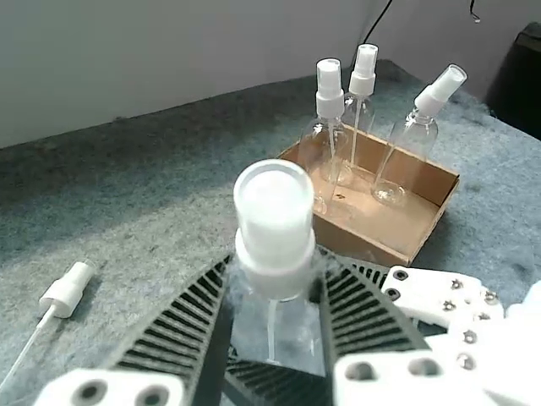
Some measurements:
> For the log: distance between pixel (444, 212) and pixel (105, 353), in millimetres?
around 350 mm
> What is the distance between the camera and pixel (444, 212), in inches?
around 16.3 in
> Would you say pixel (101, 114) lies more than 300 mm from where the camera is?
yes
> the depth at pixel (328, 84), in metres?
around 0.299 m
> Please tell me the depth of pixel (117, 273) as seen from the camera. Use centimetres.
around 30.6 cm
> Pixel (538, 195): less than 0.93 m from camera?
yes
